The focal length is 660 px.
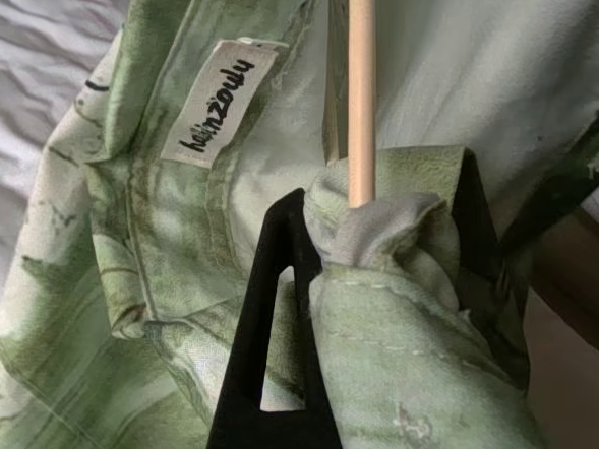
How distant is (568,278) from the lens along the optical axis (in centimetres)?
132.2

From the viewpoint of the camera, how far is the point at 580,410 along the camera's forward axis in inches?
18.55

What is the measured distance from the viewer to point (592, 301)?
1.306 m

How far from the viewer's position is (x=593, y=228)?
4.009ft
